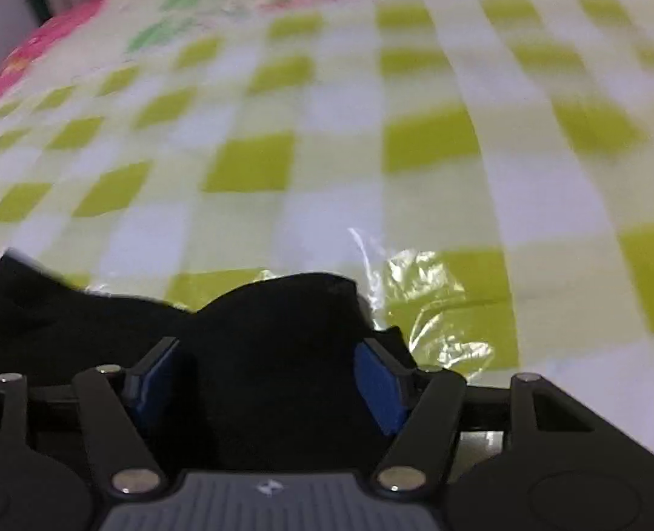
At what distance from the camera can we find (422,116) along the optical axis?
27.5 cm

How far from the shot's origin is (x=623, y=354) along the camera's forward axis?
0.473ft

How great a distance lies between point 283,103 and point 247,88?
5.5 cm

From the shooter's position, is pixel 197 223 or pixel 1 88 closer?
pixel 197 223

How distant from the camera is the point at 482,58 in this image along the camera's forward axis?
1.044 ft

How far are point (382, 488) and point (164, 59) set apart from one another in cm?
53.3

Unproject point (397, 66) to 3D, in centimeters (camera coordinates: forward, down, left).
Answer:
(32.8, -15.4, -5.9)

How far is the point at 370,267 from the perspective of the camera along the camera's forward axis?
206 mm

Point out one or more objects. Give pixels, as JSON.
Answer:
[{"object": "black pants", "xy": [274, 319]}]

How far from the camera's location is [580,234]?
0.186 m

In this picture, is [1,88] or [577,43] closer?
[577,43]

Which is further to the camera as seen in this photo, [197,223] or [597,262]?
[197,223]

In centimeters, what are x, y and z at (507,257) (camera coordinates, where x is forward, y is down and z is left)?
(19.1, -0.3, -8.0)

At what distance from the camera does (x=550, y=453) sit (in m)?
0.064

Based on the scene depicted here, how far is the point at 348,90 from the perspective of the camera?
1.036 feet

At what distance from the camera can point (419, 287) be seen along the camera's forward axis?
0.193 m

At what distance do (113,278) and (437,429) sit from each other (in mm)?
219

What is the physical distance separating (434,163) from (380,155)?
34mm
